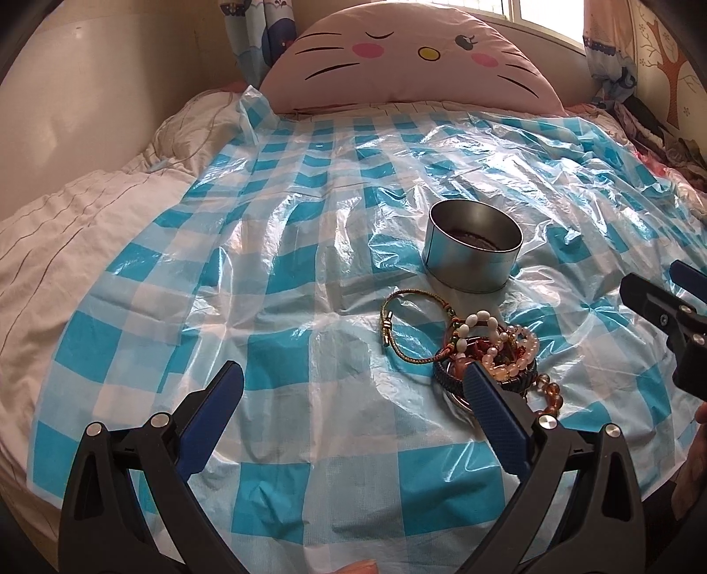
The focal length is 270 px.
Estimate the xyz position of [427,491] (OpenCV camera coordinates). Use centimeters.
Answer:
(4.0, 10.8, 11.1)

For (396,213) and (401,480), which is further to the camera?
(396,213)

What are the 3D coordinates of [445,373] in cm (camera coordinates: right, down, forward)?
(5.8, 5.3, 15.6)

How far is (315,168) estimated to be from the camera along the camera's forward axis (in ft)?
1.541

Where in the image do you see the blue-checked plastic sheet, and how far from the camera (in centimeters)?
(287,247), 30.2 centimeters

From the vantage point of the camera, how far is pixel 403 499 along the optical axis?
0.366ft

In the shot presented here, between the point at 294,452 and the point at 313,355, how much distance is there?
0.073 m

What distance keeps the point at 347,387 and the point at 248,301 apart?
0.142m

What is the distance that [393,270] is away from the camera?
0.820ft

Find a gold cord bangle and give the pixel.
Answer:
(397, 326)

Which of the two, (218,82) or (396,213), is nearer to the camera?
(396,213)

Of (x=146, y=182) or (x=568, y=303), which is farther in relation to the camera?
(x=146, y=182)

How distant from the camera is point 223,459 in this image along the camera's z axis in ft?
0.479

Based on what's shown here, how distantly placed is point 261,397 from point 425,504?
0.131 metres

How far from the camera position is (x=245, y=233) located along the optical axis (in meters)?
0.313

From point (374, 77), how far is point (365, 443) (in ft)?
3.077

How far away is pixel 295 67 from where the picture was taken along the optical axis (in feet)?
2.105

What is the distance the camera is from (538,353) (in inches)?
7.10

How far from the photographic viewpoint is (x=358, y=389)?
0.536 feet

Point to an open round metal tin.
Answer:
[473, 245]
